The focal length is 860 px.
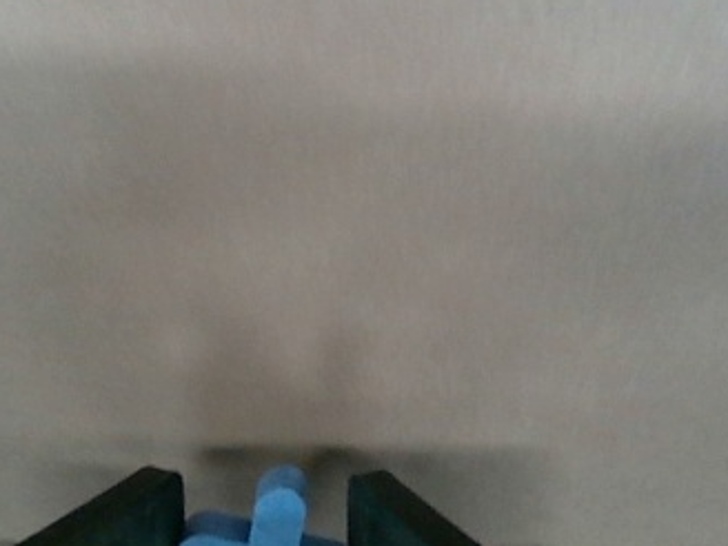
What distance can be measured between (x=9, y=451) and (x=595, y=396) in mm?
107

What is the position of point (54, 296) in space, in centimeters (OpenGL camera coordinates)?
(-5.5, -0.4, -15.0)

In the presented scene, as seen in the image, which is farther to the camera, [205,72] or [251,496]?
[251,496]

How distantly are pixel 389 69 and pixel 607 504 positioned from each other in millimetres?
90

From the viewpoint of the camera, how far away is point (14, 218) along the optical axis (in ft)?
0.480

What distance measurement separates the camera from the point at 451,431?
0.528ft

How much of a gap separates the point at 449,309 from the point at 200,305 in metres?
0.044

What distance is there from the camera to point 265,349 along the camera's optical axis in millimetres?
155

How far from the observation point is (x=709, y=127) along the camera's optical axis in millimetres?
148

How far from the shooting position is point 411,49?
5.60 inches

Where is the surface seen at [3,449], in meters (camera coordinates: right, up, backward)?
(-0.066, -0.032, -0.158)

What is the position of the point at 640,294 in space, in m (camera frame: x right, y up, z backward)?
(0.049, -0.003, -0.156)

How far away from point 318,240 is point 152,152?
0.032 meters

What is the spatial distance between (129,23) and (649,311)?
0.339 feet

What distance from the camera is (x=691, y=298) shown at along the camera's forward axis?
15.6 centimetres

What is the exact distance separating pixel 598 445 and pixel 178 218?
8.7cm

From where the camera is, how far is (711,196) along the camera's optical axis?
0.497ft

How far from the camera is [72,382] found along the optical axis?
0.155m

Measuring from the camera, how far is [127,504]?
0.447ft
